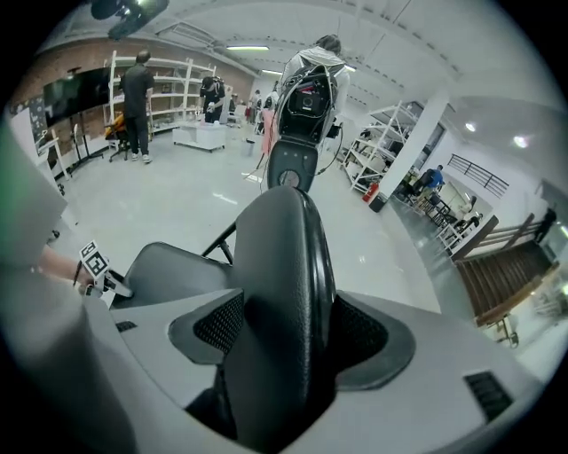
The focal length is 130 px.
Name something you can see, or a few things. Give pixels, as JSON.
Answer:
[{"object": "backrest", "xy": [284, 266]}]

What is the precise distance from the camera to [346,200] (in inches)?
86.16

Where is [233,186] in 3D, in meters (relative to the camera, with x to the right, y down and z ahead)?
(-0.623, -0.438, 1.469)

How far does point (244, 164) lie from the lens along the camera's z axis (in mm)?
1959

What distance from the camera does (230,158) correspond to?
200.1cm

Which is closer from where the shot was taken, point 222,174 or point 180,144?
point 222,174

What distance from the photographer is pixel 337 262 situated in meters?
1.18

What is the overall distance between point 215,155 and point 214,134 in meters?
0.38

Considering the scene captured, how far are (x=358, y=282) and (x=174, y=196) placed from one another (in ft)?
6.30

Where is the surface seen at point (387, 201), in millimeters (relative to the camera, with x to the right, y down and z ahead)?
(1859, -423, 2163)

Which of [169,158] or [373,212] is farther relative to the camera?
[373,212]

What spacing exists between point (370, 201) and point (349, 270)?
6.053 ft

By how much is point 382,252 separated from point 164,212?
7.829 feet

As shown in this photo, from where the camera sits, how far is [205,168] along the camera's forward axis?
5.177 feet

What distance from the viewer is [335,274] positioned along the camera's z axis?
3.508ft

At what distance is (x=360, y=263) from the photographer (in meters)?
1.24

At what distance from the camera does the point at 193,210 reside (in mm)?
1054

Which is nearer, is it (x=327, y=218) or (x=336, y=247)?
(x=336, y=247)
